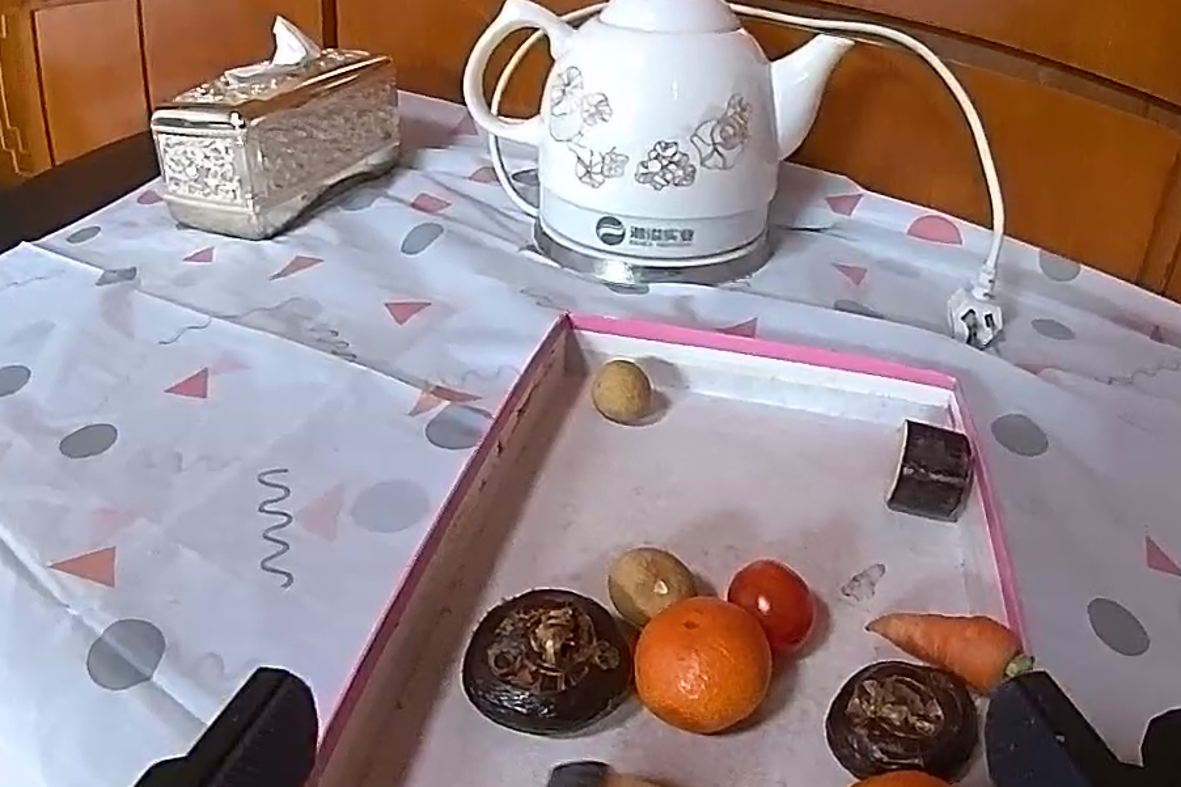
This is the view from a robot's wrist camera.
Of the cherry tomato located at [769, 589] or the dark round fruit located at [550, 667], which would a left-moving sweep hit last?
The dark round fruit

Which side of the dark round fruit located at [550, 667], right or left from the camera's view, is farther from the cherry tomato located at [769, 589] for a hand to reach in?
Left

A shout from the camera bounces off each object. Which of the kettle or the cherry tomato located at [769, 589] sends its echo back slower?
The kettle

Using screen coordinates where y increases downward, is the dy needed to move a cursor from the dark round fruit located at [550, 667] to the kettle positive or negative?
Negative

